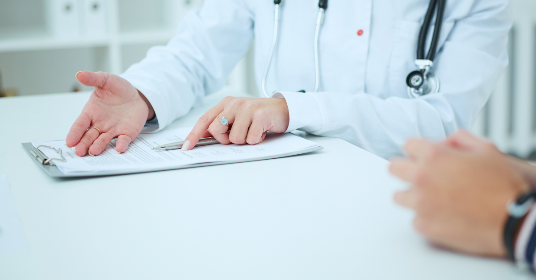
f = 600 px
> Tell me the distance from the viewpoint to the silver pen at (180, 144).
26.1in.
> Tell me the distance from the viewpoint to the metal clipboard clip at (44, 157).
23.9in.
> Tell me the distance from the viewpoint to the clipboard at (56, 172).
22.5in.
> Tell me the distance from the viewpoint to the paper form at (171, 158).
24.5in.
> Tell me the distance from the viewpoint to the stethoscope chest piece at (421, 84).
32.2in.
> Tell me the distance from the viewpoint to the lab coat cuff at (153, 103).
30.1in.
